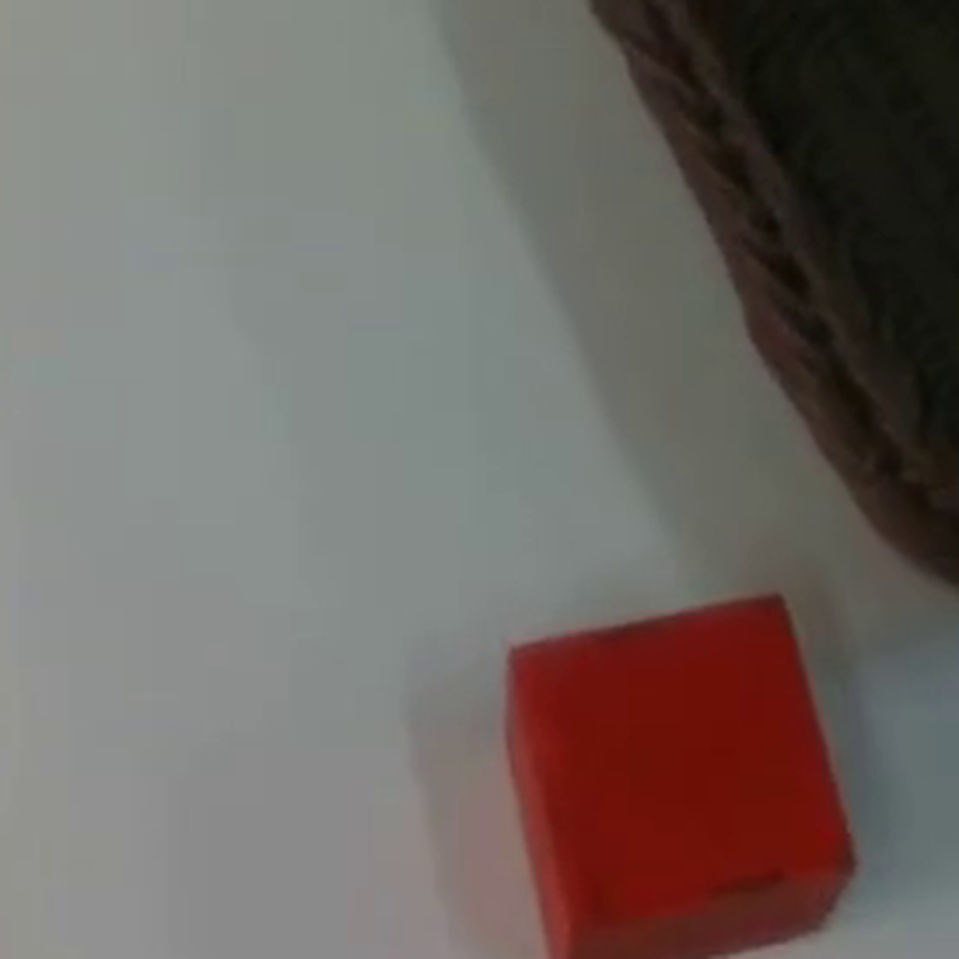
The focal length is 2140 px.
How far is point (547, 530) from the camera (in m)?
0.422
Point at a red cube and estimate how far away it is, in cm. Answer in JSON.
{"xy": [670, 761], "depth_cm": 35.3}
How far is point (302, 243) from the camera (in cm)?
44.4
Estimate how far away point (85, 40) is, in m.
0.460
